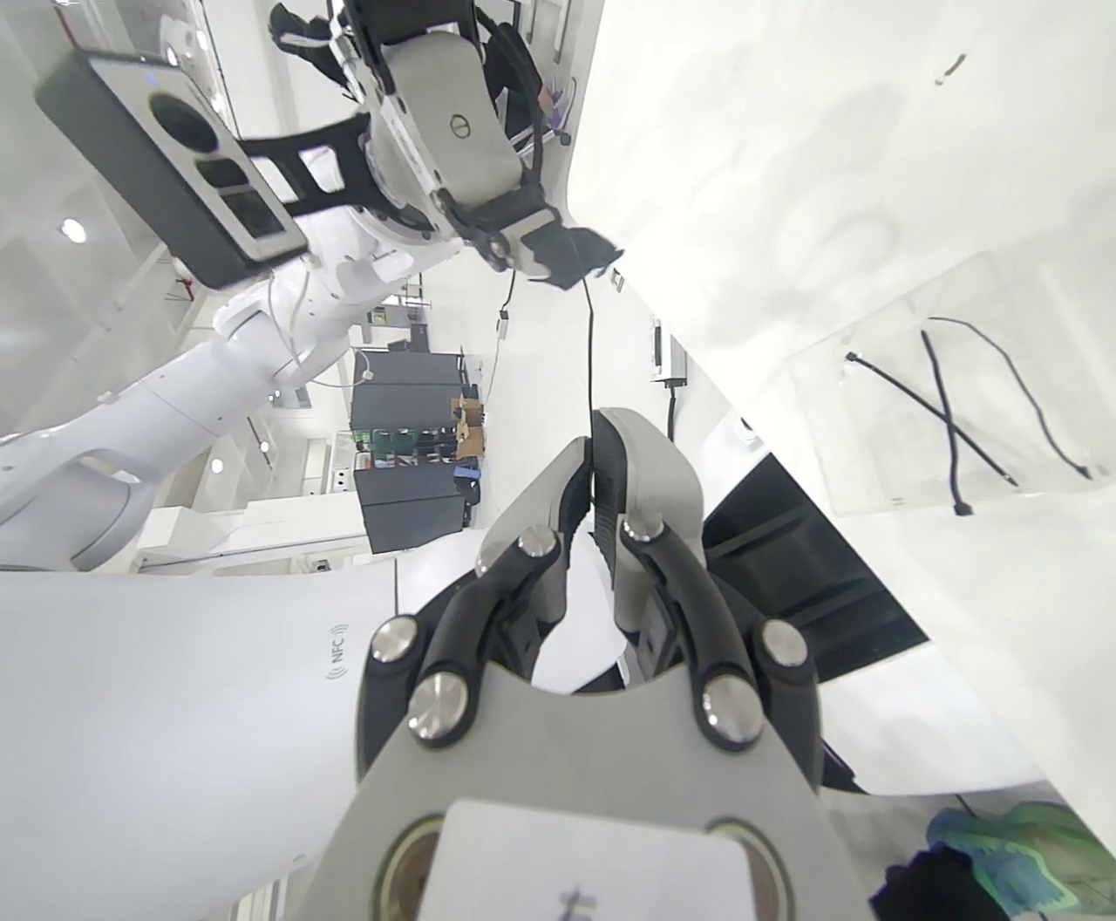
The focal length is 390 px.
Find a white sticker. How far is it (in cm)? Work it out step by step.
Pixel: (501, 862)
Edge pixels: (434, 860), (746, 860)
Apparent span = 746 - 434 = 312 px
Real span ≈ 3.7 cm
Depth = focal length · real span / apparent span = 390 · 3.7 / 312 = 4.6 cm
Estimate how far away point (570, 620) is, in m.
0.358
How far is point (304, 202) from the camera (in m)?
0.184
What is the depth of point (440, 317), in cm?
568.8
